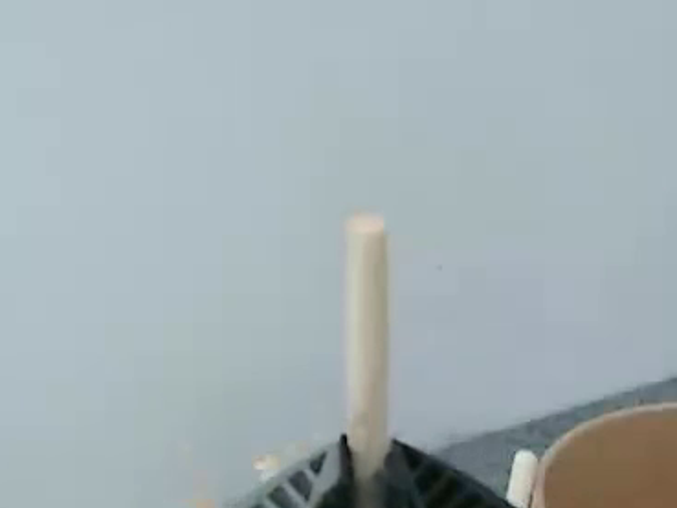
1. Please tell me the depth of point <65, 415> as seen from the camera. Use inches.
15.8 inches.
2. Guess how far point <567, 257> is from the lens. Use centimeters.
49.0 centimeters.
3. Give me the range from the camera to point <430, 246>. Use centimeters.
44.9 centimeters.
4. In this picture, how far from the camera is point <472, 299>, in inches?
18.6 inches.
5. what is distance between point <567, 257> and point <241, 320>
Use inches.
7.9 inches.
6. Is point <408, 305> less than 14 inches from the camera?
No.
